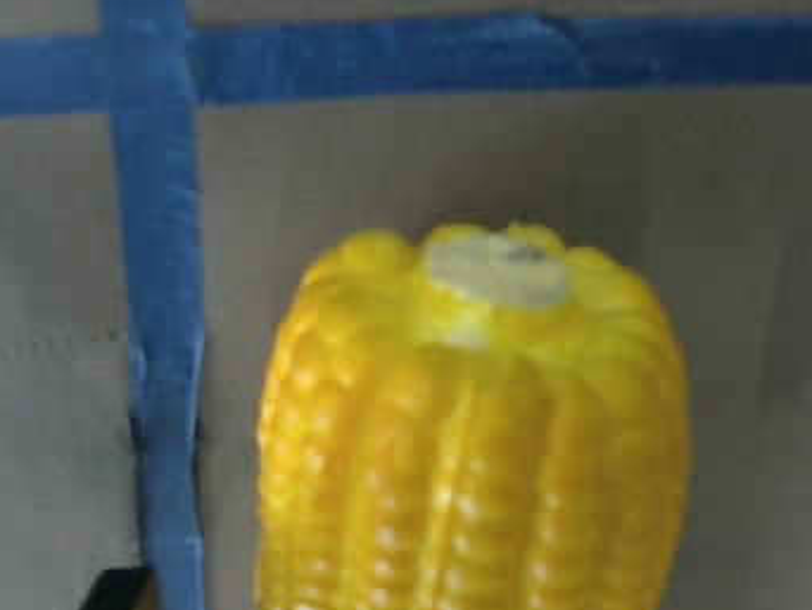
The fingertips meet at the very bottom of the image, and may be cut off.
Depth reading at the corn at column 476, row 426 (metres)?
about 0.113 m

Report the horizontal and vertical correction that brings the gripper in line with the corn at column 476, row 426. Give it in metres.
0.005 m left, then 0.038 m up

